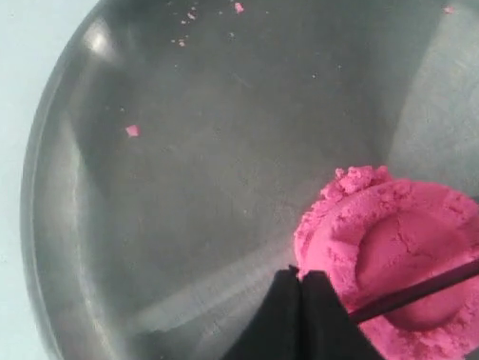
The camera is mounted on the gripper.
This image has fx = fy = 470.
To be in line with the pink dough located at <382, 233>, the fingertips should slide 2.8 centimetres right.
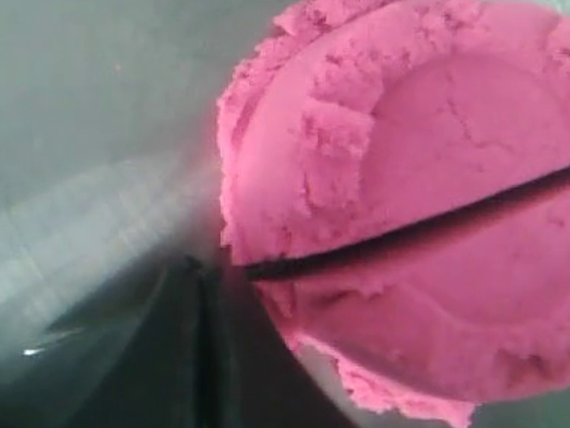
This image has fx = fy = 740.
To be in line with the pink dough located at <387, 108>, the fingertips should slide 3.0 centimetres right.
